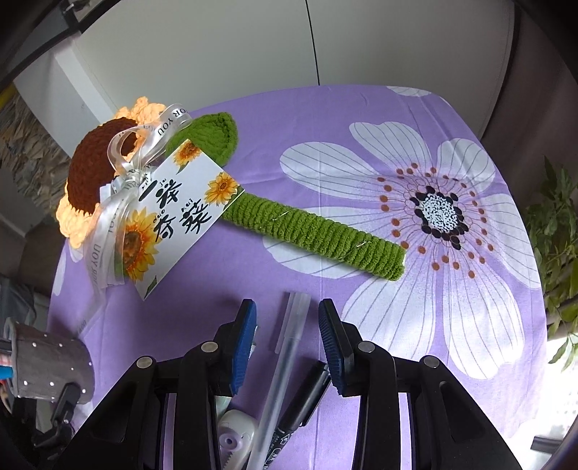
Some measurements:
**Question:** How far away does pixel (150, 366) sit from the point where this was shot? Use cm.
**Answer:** 6.1 centimetres

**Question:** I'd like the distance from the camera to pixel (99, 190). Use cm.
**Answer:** 16.5 centimetres

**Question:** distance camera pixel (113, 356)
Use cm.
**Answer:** 13.5 centimetres

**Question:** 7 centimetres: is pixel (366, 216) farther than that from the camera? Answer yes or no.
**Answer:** yes

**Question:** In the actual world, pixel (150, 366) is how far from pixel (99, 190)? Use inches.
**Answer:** 8.1 inches

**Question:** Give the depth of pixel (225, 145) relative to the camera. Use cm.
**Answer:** 19.6 centimetres

